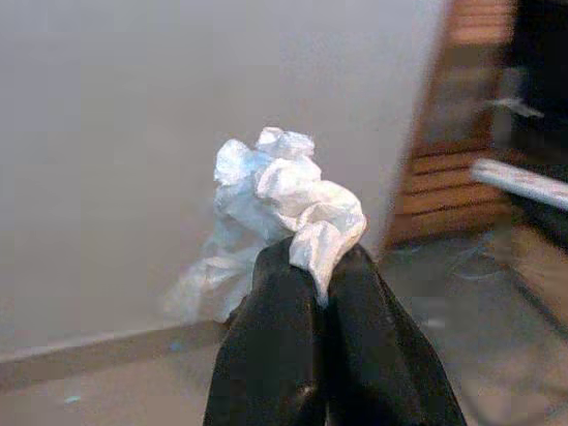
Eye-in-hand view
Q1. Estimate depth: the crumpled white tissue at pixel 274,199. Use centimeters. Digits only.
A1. 9.3

